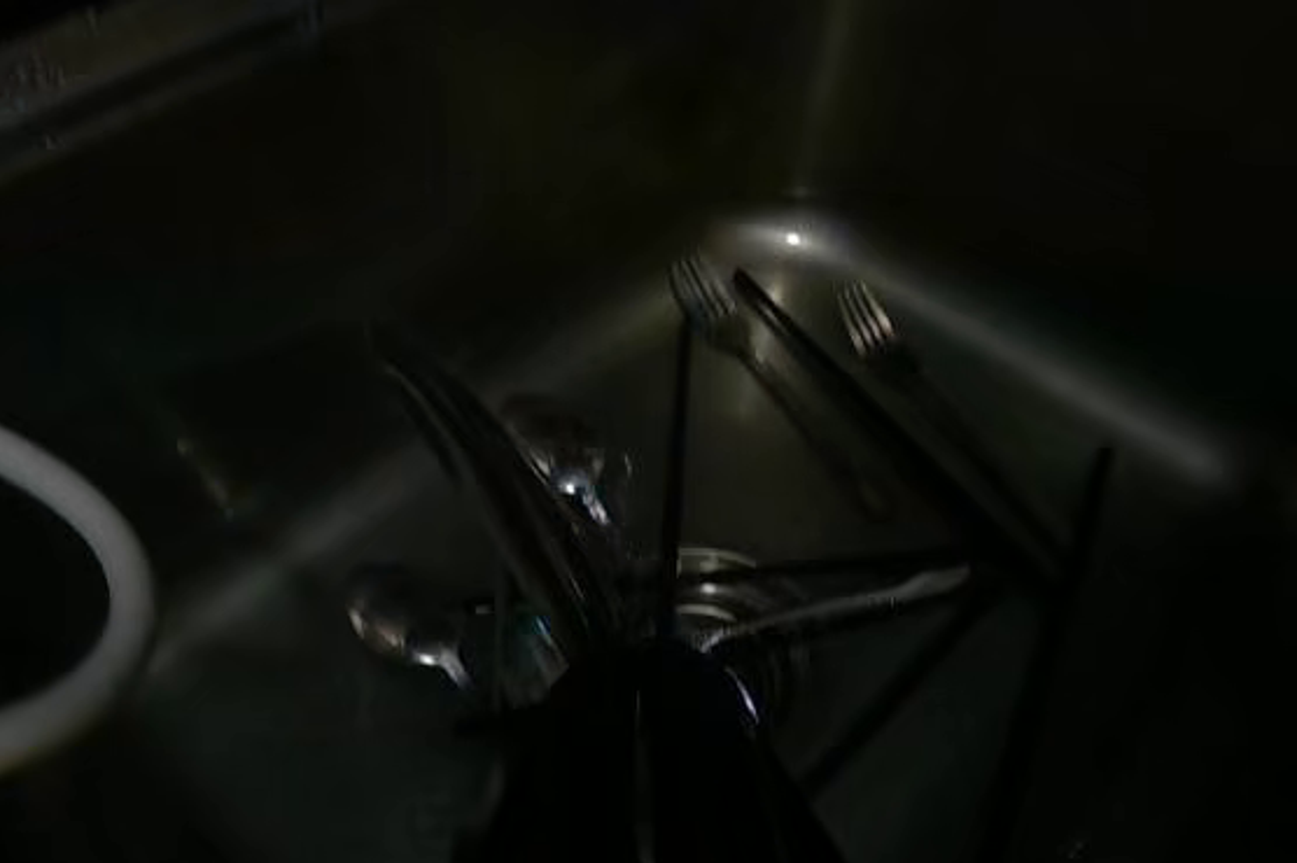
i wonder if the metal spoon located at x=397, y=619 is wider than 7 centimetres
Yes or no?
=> No
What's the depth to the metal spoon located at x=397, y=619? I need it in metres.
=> Approximately 0.382 metres.
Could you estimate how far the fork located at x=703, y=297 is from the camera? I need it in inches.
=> It's roughly 18.9 inches from the lens.
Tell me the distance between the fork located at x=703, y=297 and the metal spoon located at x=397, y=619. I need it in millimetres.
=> My estimate is 229 millimetres.
